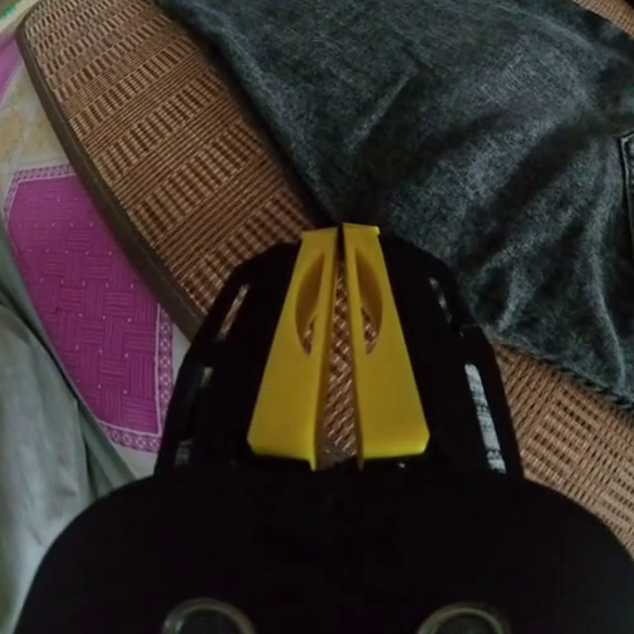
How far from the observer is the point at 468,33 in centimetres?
24.1

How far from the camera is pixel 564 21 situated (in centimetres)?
22.8

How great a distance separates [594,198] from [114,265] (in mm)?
369

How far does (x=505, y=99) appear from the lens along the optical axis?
22.5 centimetres

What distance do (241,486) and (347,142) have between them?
23.7 centimetres

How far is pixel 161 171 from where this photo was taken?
0.263m

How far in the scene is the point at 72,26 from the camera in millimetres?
329

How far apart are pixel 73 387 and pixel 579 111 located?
0.475 meters

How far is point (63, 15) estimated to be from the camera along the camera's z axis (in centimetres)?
34.0

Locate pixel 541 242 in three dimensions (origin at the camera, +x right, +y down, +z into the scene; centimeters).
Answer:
(14.7, -4.2, 20.1)

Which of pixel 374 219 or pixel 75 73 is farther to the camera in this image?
pixel 75 73

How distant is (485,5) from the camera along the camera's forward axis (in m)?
0.244

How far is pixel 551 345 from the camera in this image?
19.2cm

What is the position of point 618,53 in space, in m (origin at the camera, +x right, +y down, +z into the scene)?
(0.314, -0.253, 0.211)

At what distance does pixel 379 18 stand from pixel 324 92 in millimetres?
116

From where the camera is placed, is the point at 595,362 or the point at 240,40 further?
the point at 240,40

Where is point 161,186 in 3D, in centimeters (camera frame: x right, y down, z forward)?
(-12.8, -9.9, 26.1)

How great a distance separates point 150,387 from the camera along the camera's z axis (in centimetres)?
24.1

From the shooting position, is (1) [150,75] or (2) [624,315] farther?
(1) [150,75]

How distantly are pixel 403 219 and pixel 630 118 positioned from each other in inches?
9.89

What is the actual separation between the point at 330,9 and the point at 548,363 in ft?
1.204
